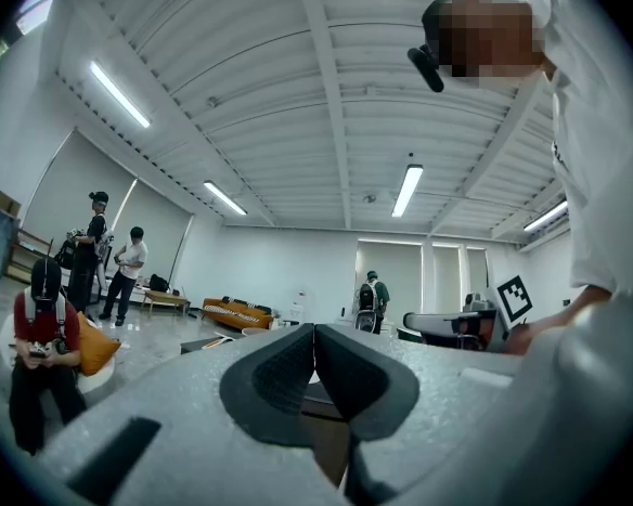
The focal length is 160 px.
What's the distance between the surface at 177,222 and the surface at 398,184 in feet? I get 17.4 feet.
Which one's further back, the surface at 252,166 or the surface at 177,222? Looks like the surface at 177,222.
Given the surface at 216,192 and the surface at 328,276, return the one farther from the camera. The surface at 328,276, by depth.
